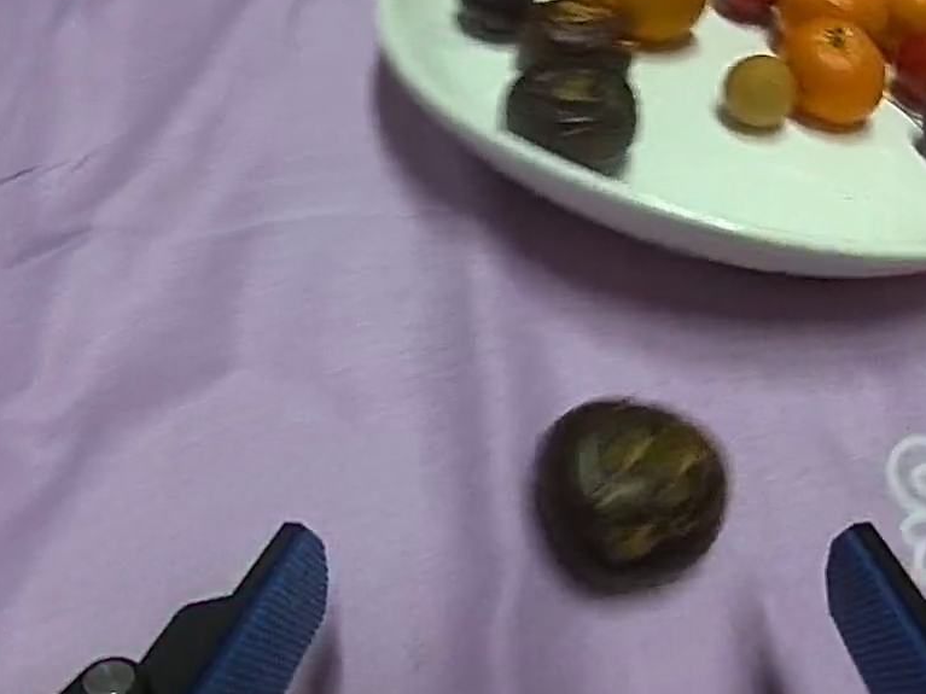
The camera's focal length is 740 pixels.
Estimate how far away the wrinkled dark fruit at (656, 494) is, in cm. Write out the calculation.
Physical size ≈ 3.8 cm
Edge pixels: (535, 494), (727, 494)
Apparent size = 727 − 535 = 192 px
Distance = focal length × physical size / apparent size = 740 × 3.8 / 192 = 14.6 cm
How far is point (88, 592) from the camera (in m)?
0.127
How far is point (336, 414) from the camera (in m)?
0.163
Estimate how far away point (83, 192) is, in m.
0.199
